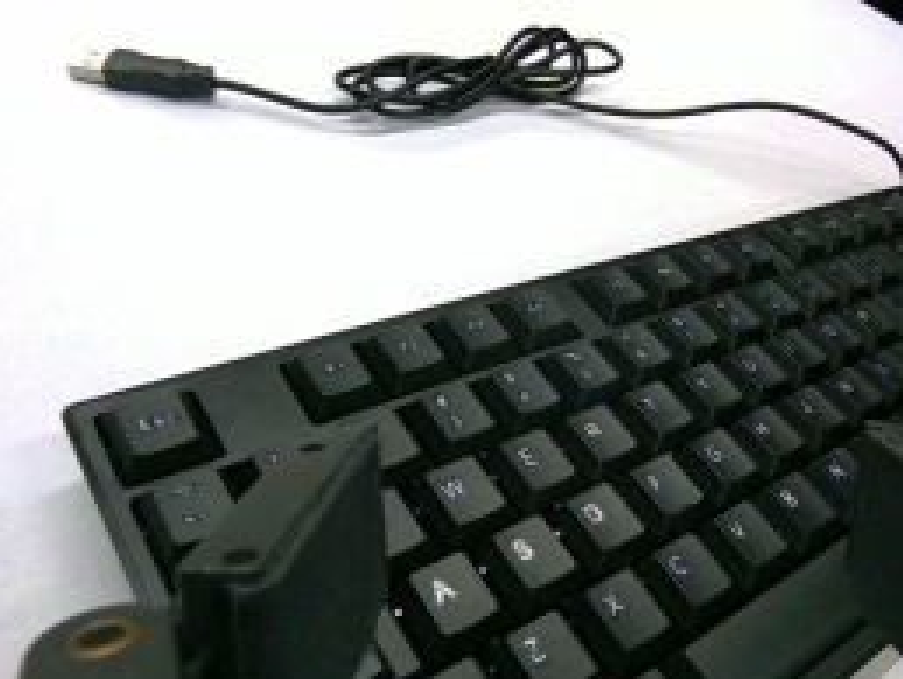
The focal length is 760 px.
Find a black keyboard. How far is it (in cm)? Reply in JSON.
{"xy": [617, 407], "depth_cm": 18.9}
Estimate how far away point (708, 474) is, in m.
0.180
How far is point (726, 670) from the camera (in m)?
0.148
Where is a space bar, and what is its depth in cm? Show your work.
Position in the image: (757, 652)
Endpoints: (750, 604), (797, 673)
Size in the image = sqrt((797 - 750)**2 + (673 - 604)**2) = 83 px
Actual size ~ 1.6 cm
Distance = focal length * actual size / size in the image = 760 * 1.6 / 83 = 14.7 cm
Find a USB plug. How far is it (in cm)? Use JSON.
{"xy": [131, 71], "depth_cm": 26.0}
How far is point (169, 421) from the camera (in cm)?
15.1
